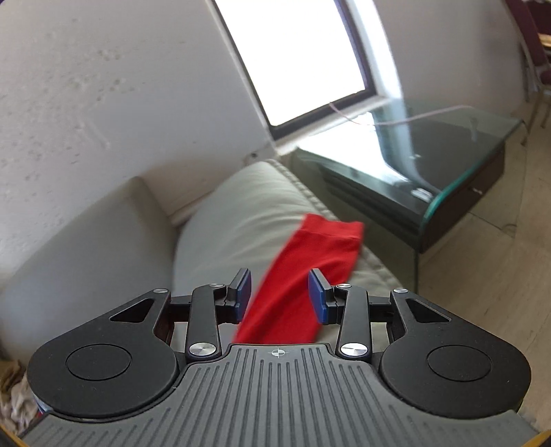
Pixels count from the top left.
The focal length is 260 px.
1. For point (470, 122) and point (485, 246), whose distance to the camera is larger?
point (485, 246)
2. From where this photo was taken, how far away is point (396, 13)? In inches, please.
24.2 inches
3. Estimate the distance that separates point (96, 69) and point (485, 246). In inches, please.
47.5 inches
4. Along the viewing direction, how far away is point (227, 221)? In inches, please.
16.5 inches
